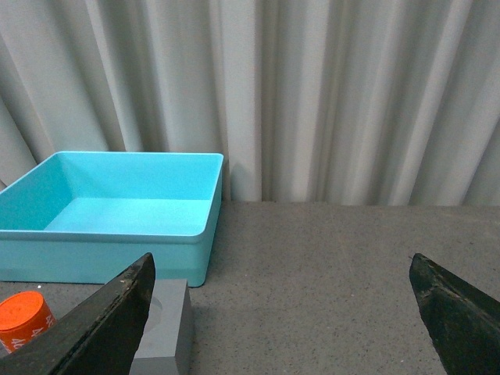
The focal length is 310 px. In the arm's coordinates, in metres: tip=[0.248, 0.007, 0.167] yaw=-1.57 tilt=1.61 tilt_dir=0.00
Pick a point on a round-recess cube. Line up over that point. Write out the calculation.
Round-recess cube: pixel (166, 332)
Going straight down, the gripper lands: below the picture
Error right in the picture ≈ -0.091 m
Error up in the picture ≈ 0.115 m
Picture right, in the arm's axes = (cos(yaw), sin(yaw)) = (cos(-1.57), sin(-1.57)) = (0.001, -1.000)
Picture up, in the arm's axes = (-sin(yaw), cos(yaw)) = (1.000, 0.001)
Move = error right × picture right + error up × picture up = -0.091 × (0.001, -1.000) + 0.115 × (1.000, 0.001) = (0.115, 0.091) m
Target = tip + move = (0.248, 0.007) + (0.115, 0.091) = (0.363, 0.098) m
Distance to move = √(0.115² + 0.091²) = 0.147 m
Lined up before the move (within 0.02 m)? 0.147 ≥ 0.02, so no
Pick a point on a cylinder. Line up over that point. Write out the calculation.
Cylinder: pixel (23, 319)
Going straight down, the gripper lands: below the picture
Error right in the picture ≈ -0.228 m
Error up in the picture ≈ 0.124 m
Picture right, in the arm's axes = (cos(yaw), sin(yaw)) = (cos(-1.57), sin(-1.57)) = (0.001, -1.000)
Picture up, in the arm's axes = (-sin(yaw), cos(yaw)) = (1.000, 0.001)
Move = error right × picture right + error up × picture up = -0.228 × (0.001, -1.000) + 0.124 × (1.000, 0.001) = (0.124, 0.228) m
Target = tip + move = (0.248, 0.007) + (0.124, 0.228) = (0.372, 0.235) m
Distance to move = √(0.124² + 0.228²) = 0.260 m
Lined up before the move (within 0.02 m)? 0.260 ≥ 0.02, so no
